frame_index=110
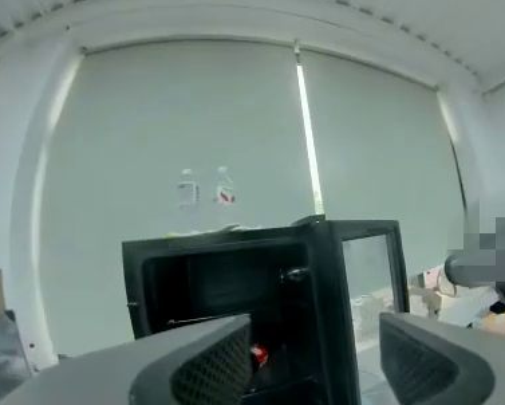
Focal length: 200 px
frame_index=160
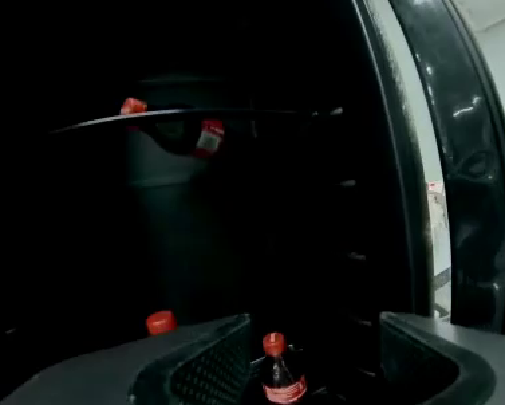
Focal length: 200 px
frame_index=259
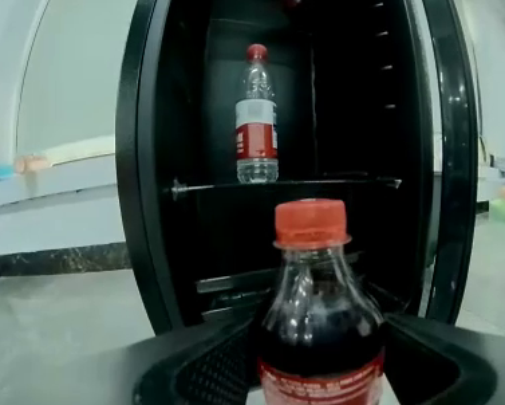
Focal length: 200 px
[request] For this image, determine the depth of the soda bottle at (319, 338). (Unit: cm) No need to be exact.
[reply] 8cm
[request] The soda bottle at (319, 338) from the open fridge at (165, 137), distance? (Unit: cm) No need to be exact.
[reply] 21cm
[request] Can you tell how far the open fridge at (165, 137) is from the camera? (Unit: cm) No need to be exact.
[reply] 20cm
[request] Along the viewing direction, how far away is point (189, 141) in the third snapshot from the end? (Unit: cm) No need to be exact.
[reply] 125cm
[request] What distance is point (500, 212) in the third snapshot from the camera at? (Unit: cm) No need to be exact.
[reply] 65cm
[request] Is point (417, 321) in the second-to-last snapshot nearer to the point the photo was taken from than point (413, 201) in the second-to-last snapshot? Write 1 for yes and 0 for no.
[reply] 1
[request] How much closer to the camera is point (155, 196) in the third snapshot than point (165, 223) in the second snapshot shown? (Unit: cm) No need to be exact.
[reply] 21cm
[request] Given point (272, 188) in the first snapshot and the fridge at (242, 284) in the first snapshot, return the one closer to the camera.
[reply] the fridge at (242, 284) in the first snapshot
